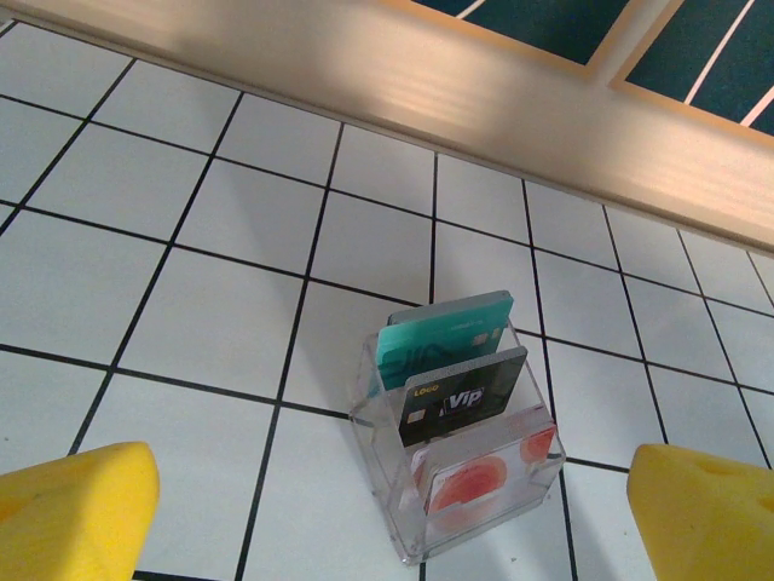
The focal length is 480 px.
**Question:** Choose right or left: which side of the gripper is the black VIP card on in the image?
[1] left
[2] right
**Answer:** 2

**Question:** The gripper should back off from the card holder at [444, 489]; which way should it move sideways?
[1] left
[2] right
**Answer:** 1

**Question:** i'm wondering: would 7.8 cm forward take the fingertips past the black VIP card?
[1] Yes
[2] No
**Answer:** 2

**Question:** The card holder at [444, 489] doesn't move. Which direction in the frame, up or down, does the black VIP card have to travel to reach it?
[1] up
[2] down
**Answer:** 2

